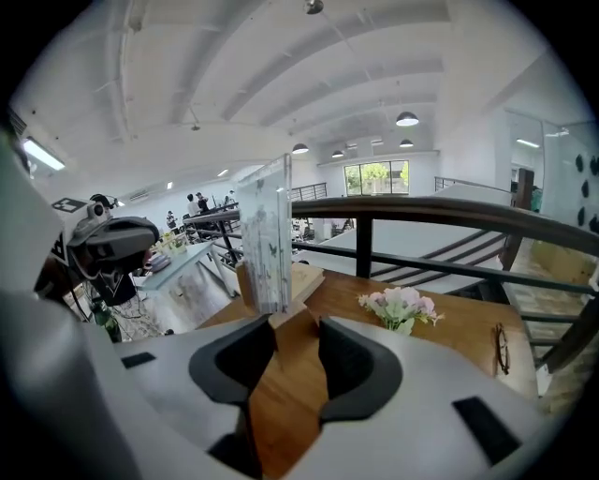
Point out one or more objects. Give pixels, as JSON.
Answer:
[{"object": "panel", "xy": [264, 247]}]

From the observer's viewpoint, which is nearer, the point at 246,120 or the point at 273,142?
the point at 246,120

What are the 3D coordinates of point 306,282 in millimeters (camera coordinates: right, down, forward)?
(24, 127, 477)

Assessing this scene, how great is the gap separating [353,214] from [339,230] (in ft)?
26.852

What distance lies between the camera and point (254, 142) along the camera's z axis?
4.140 metres

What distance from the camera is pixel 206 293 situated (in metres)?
1.792

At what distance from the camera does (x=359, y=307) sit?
0.383 m

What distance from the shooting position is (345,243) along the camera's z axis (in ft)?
7.341

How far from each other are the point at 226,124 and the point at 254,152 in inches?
51.68

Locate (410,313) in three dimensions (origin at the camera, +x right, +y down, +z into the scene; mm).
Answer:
(270, 166, 274)

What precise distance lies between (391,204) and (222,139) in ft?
17.242

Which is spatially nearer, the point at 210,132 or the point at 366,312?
the point at 366,312

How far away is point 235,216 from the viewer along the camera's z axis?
1017 mm

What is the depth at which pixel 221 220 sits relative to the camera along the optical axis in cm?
127.9

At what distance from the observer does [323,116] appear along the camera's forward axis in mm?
3680

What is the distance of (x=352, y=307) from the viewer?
0.394 m

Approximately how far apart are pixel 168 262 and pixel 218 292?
93.0cm

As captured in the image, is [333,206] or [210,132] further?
[210,132]
